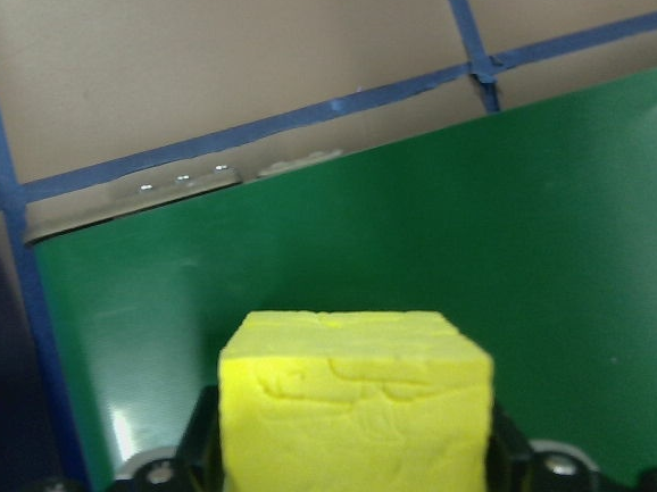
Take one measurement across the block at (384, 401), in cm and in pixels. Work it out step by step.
True span ≈ 6.6 cm
Opposite edges: (219, 401), (492, 401)
Span in pixels = 492 − 219 = 273 px
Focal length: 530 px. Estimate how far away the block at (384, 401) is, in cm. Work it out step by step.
Depth = focal length × true span / span in pixels = 530 × 6.6 / 273 = 12.8 cm
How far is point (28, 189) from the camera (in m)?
0.252
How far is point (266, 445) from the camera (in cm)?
12.7
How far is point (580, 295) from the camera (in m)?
0.190
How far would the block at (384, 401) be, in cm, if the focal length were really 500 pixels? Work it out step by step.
Depth = focal length × true span / span in pixels = 500 × 6.6 / 273 = 12.1 cm
